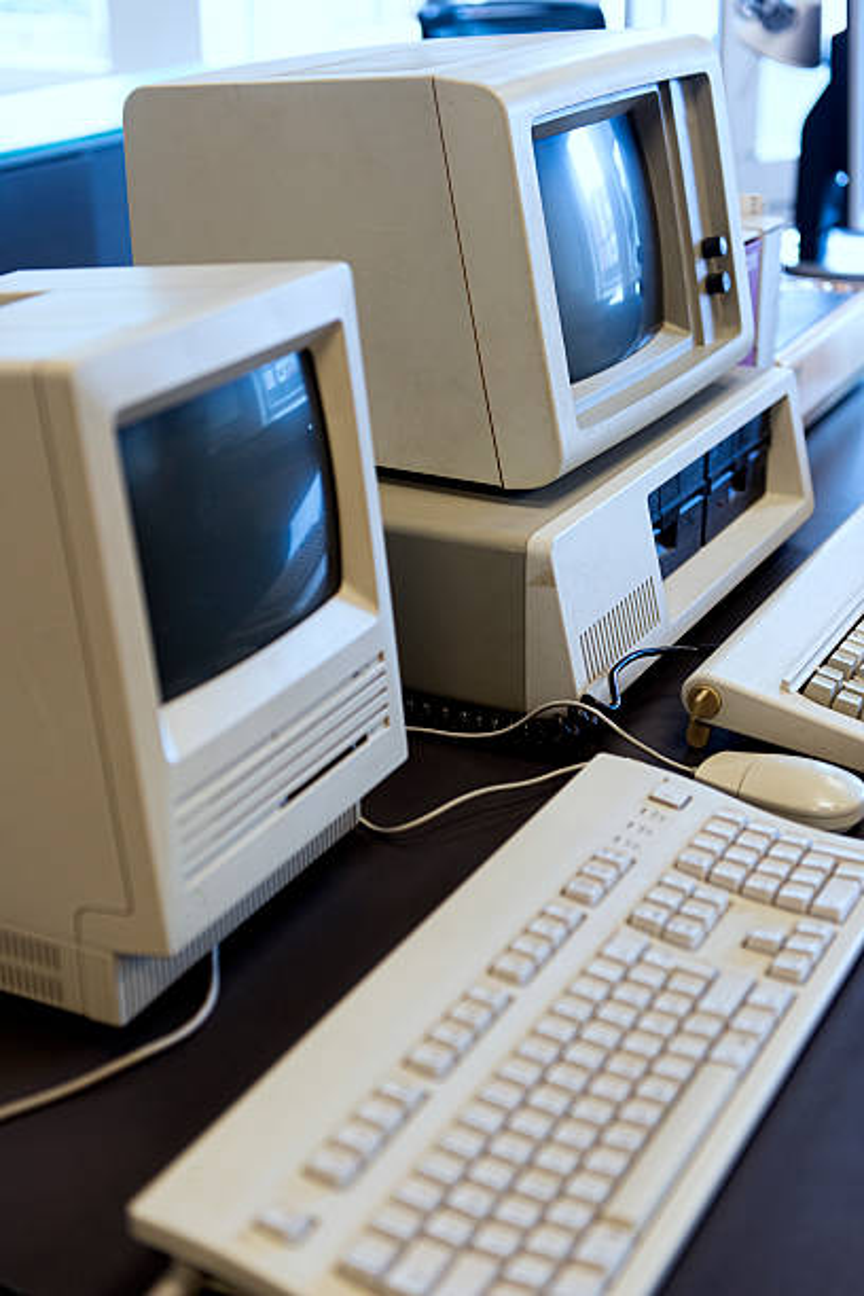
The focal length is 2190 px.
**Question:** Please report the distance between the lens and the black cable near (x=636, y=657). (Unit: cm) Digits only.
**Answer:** 144.9

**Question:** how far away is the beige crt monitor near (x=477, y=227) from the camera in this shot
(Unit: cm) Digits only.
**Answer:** 134.2

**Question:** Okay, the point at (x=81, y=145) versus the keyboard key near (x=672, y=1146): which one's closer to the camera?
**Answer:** keyboard key near (x=672, y=1146)

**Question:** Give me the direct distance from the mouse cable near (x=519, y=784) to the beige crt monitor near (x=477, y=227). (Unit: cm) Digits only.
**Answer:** 34.3

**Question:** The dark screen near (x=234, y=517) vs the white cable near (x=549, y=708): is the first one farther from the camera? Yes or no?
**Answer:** No

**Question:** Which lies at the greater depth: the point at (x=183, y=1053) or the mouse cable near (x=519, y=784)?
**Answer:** mouse cable near (x=519, y=784)

